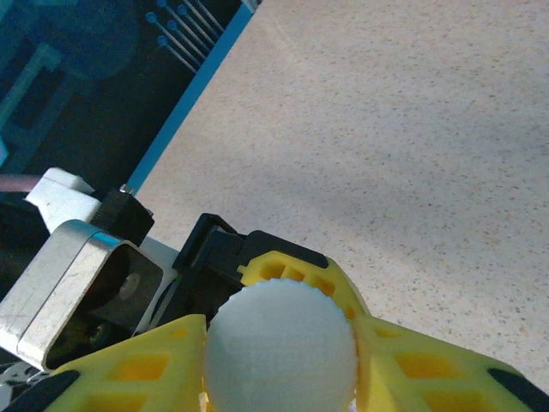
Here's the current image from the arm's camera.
* **the spot at pixel (388, 72) range from camera:** 445 mm
* **sensor-to-spot at pixel (495, 256) distance:** 304 mm
* **farther object (the spot at pixel (186, 352) | the spot at pixel (518, 194)):** the spot at pixel (518, 194)
* **the spot at pixel (346, 258) vs the spot at pixel (303, 154) farther:** the spot at pixel (303, 154)
* **range to the spot at pixel (380, 134):** 416 mm
